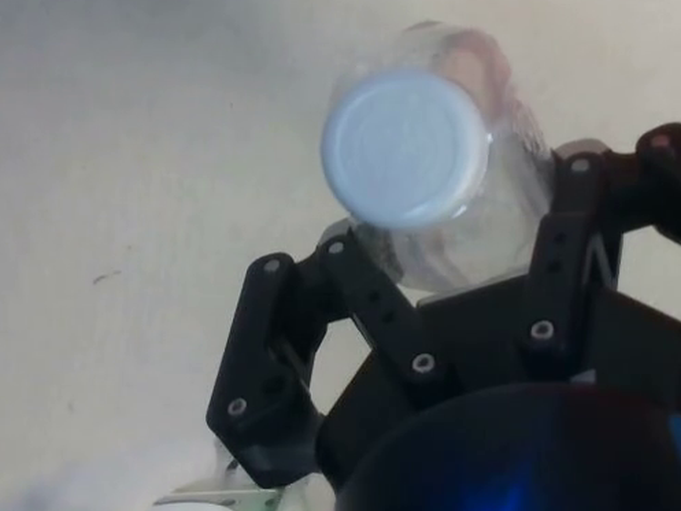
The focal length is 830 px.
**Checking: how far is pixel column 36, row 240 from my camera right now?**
42.0 centimetres

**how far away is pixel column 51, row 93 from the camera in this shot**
35.9 centimetres

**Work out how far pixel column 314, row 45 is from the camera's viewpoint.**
37.4 centimetres

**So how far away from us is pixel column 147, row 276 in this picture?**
46.1 centimetres

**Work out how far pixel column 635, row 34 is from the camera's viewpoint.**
41.8 centimetres

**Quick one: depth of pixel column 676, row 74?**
44.7 centimetres

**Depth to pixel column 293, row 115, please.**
40.0 centimetres

